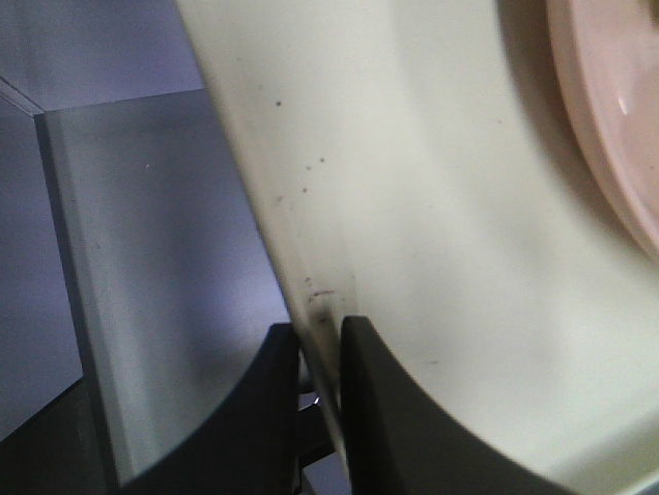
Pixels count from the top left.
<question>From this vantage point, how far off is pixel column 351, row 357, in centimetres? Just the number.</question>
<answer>10.0</answer>
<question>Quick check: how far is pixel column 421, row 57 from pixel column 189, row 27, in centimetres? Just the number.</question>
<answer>5.7</answer>
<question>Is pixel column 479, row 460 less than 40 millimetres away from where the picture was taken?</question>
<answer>No</answer>
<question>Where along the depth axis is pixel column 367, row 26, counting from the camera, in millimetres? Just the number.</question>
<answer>126</answer>
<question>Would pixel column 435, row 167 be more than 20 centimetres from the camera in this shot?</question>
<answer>No</answer>
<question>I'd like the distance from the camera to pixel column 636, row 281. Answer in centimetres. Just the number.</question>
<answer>15.4</answer>
